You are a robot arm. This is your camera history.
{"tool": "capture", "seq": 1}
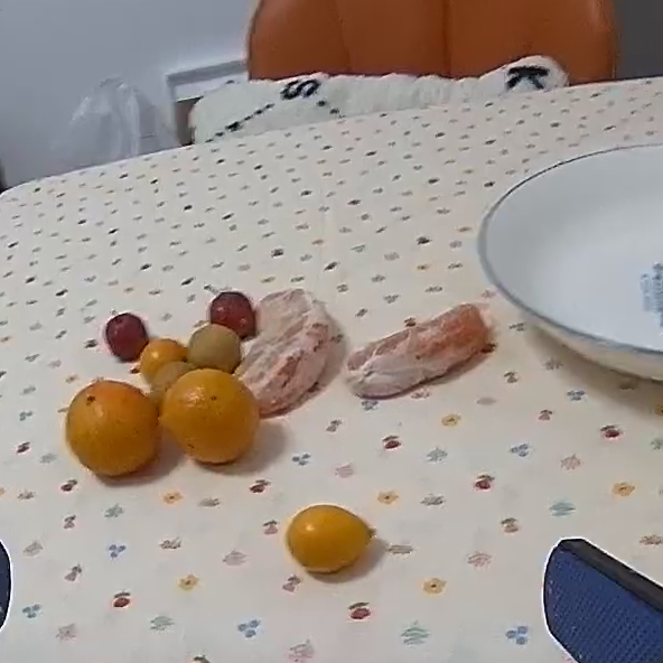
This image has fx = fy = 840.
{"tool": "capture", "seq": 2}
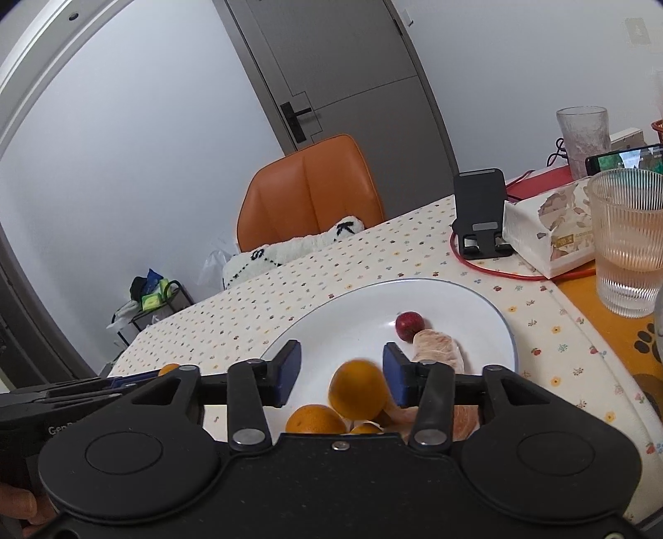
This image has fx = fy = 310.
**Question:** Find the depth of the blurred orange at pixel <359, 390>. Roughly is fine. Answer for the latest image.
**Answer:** Approximately 15 centimeters.

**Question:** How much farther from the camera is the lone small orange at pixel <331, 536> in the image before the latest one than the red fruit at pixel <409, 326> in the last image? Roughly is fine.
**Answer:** 4 centimeters.

